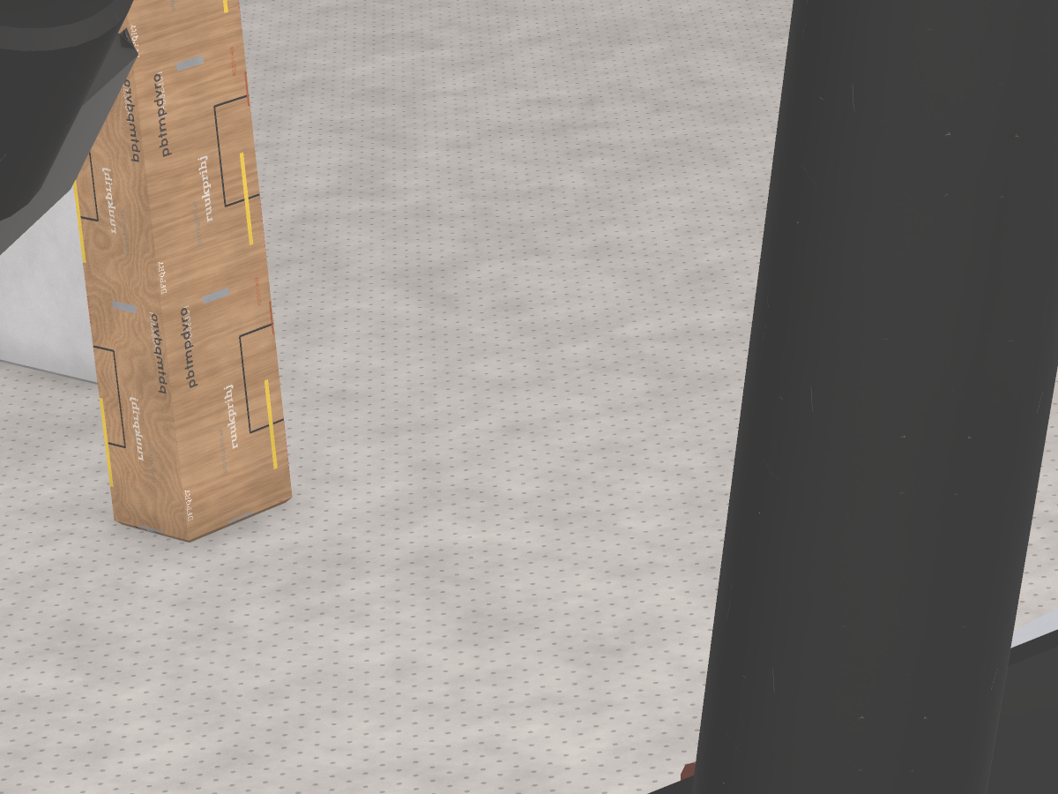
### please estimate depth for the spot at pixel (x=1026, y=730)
103.3 cm

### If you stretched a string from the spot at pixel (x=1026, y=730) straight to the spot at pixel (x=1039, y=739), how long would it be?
0.6 cm

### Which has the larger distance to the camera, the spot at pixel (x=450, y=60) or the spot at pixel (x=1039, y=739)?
the spot at pixel (x=450, y=60)

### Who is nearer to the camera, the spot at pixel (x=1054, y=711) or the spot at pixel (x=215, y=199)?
the spot at pixel (x=1054, y=711)

